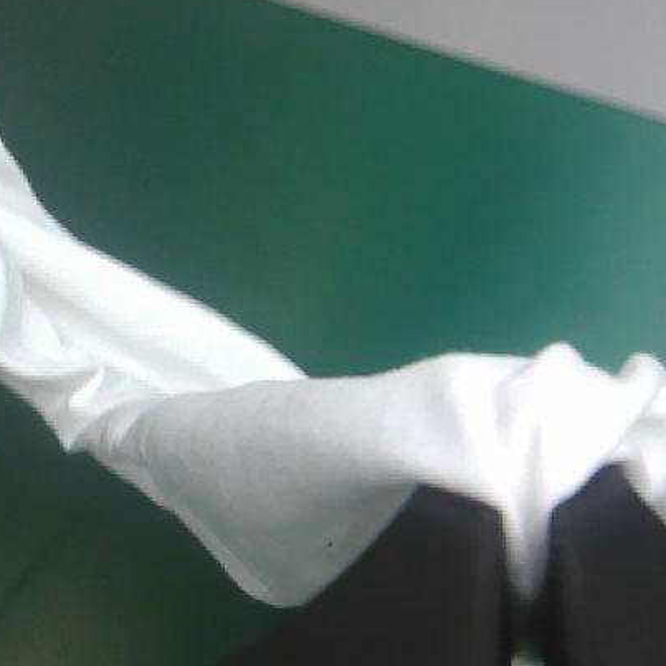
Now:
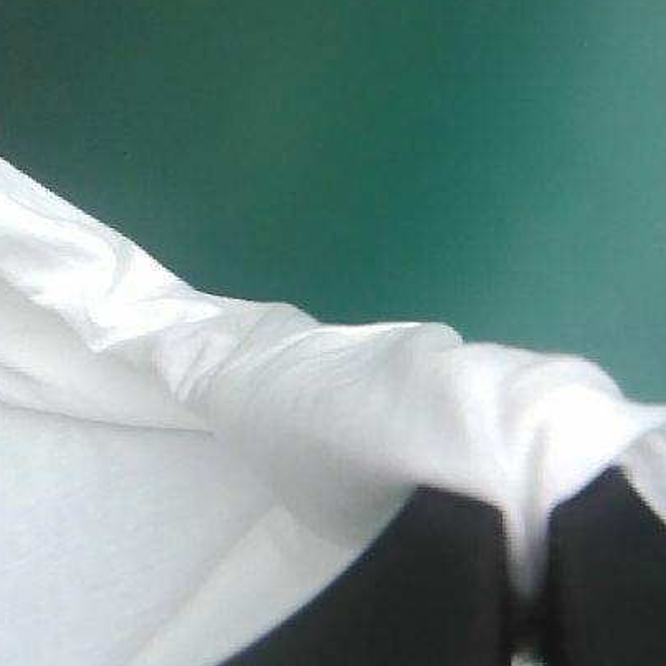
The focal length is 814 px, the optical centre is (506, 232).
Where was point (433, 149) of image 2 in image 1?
[489, 293]
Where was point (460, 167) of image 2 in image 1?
[506, 305]
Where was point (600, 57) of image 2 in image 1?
[598, 244]
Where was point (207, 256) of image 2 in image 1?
[342, 350]
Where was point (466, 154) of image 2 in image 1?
[510, 298]
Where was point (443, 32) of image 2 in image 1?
[498, 223]
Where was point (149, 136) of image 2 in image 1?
[306, 275]
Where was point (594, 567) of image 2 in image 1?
on the gripper
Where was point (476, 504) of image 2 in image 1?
on the gripper
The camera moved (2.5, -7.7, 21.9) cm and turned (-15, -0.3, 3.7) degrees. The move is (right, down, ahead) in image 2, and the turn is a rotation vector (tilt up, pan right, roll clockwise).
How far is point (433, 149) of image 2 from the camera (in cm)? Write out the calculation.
Match in image 1: (489, 293)
Lens distortion: small
Corrected for the turn = (489, 293) rotated by (15, 0.3, -3.7) degrees = (490, 79)
Shift in y = 79 - 149 = -70 px
Pixels from centre = 79 - 232 = -153 px
Depth = (focal length × move down - pixels from centre × move ahead) / shift = (814 × (-7.7) - (-153) × 21.9) / (-70) = (-6267.8 - (-3350.7)) / (-70) = -2917.1 / (-70) = 41.7 cm
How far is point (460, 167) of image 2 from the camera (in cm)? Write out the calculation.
Match in image 1: (506, 305)
Lens distortion: small
Corrected for the turn = (506, 305) rotated by (15, 0.3, -3.7) degrees = (508, 90)
Shift in y = 90 - 167 = -77 px
Pixels from centre = 90 - 232 = -142 px
Depth = (focal length × move down - pixels from centre × move ahead) / shift = (814 × (-7.7) - (-142) × 21.9) / (-77) = (-6267.8 - (-3109.8)) / (-77) = -3158 / (-77) = 41.0 cm
